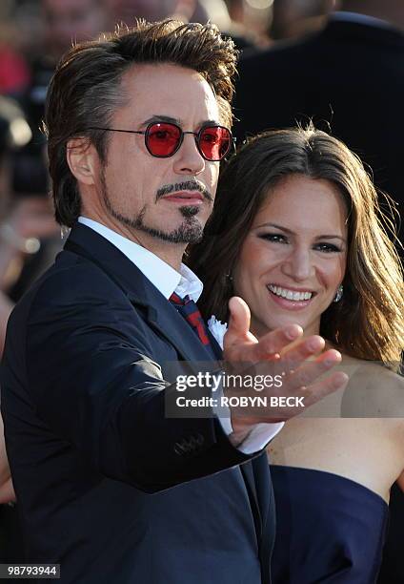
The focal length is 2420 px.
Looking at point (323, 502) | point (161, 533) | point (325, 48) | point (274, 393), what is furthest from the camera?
point (325, 48)

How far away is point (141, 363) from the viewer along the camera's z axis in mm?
4391

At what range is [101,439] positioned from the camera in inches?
168

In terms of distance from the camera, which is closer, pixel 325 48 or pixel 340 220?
pixel 340 220

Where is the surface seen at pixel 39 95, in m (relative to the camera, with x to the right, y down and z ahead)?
(-0.78, -0.93, 11.53)

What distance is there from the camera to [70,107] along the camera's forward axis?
5.96 meters

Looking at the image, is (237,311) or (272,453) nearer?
(237,311)

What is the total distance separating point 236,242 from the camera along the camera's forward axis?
7184 mm

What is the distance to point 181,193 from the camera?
5.66m

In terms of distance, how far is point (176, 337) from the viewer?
5.25 metres

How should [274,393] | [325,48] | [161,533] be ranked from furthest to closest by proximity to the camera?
[325,48] → [161,533] → [274,393]

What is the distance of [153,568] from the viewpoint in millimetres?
4848

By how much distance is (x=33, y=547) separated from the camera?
5.20m

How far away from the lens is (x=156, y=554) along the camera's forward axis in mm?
4844

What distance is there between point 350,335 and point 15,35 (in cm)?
1362

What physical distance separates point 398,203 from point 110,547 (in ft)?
11.0

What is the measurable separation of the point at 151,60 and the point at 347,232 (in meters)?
1.44

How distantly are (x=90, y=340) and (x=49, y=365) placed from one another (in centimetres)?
12

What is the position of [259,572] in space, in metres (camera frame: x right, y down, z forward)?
(0.13, 0.62, 5.35)

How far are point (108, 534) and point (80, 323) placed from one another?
47 cm

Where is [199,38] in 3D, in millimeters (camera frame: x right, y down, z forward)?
(-6, -637, 6086)

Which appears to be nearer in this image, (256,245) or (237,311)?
(237,311)

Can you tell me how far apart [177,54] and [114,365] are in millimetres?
1738
